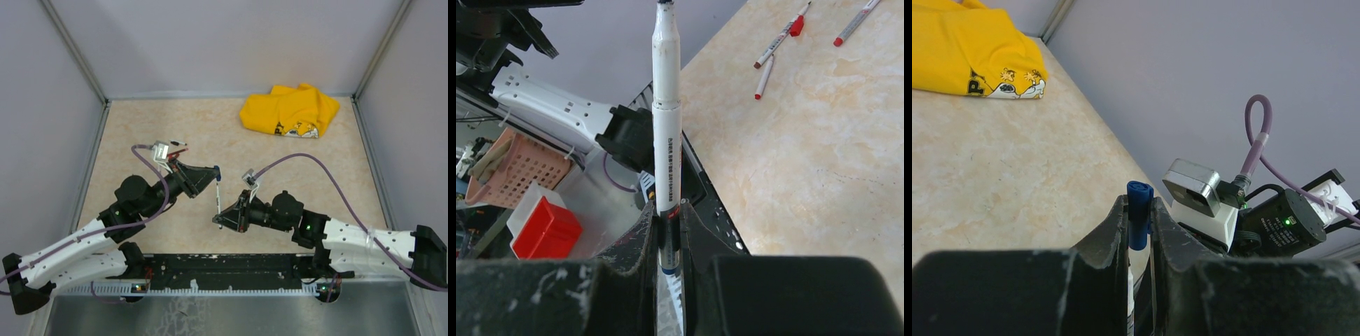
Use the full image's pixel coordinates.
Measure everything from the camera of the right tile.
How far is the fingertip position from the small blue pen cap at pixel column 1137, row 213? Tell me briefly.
Close to 7 millimetres.

